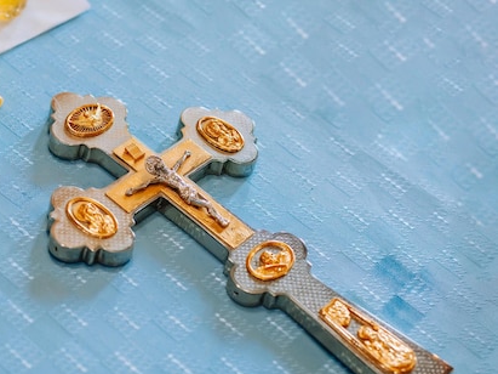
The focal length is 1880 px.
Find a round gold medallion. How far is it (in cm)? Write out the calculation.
Location: (92, 217)
Edge pixels: (68, 203), (115, 232)
Size in pixels = √((115 - 68)² + (232 - 203)²) = 55 px
Physical size ≈ 2.7 cm
Distance from the camera = focal length × physical size / size in pixels = 1880 × 2.7 / 55 = 92.3 cm
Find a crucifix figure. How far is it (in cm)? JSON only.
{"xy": [223, 236], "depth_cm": 93.8}
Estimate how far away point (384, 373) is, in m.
0.89
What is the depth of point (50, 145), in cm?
98.0
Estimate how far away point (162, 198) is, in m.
0.95
